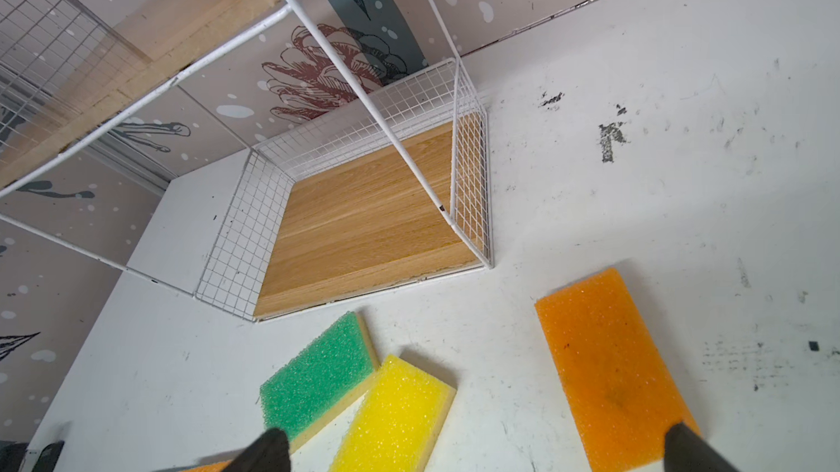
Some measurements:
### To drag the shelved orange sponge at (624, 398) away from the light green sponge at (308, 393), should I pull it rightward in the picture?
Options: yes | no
yes

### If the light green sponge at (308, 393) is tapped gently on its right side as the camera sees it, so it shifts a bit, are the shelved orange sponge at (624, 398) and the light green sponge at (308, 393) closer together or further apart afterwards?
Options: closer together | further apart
further apart

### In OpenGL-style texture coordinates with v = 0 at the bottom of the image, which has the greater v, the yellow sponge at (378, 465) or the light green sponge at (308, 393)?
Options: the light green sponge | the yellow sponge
the light green sponge

